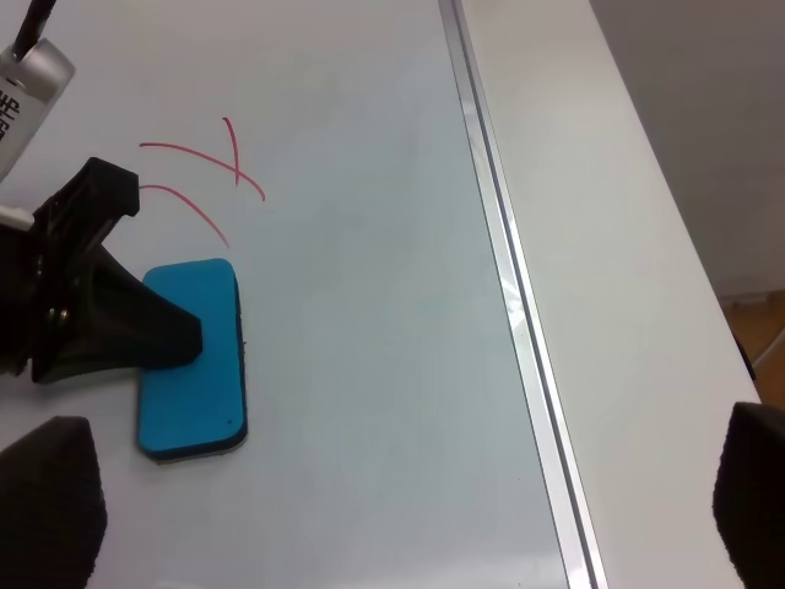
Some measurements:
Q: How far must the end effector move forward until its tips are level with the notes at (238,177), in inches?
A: Approx. 16.1 in.
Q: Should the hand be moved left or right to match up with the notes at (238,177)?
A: left
